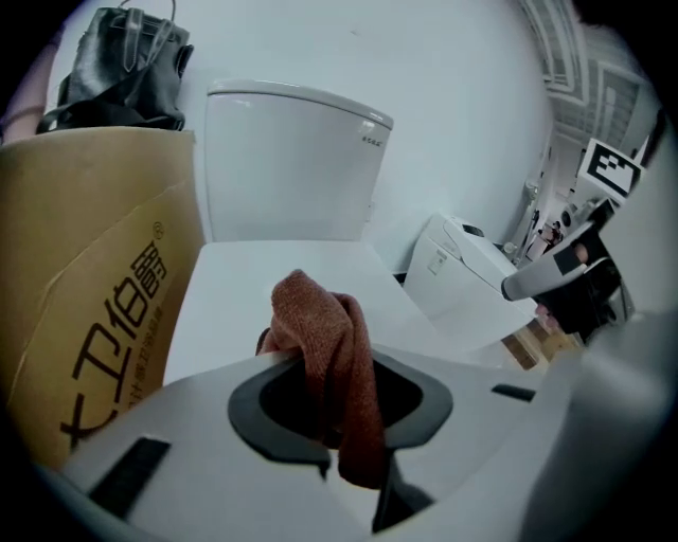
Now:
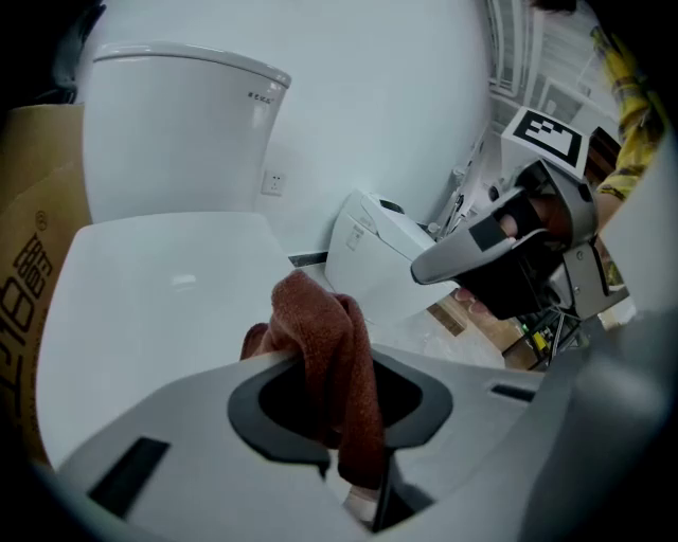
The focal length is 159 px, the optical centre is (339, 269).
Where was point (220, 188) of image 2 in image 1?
[337, 220]
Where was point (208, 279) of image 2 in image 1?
hidden
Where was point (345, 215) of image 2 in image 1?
[427, 239]
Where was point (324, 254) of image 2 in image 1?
[403, 275]
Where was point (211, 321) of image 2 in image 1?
hidden
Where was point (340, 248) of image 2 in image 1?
[420, 271]
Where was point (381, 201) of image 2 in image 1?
[464, 226]
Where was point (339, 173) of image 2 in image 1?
[421, 198]
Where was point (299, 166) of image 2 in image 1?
[386, 194]
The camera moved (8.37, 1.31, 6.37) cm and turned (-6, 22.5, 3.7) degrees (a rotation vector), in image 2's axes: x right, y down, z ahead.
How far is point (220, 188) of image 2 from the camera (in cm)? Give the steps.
Same point in image 1: (337, 220)
Lens distortion: too large to triangulate
Estimated depth ≈ 24.6 cm
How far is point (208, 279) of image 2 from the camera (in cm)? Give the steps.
Same point in image 1: hidden, so can't triangulate
Estimated depth ≈ 16.5 cm
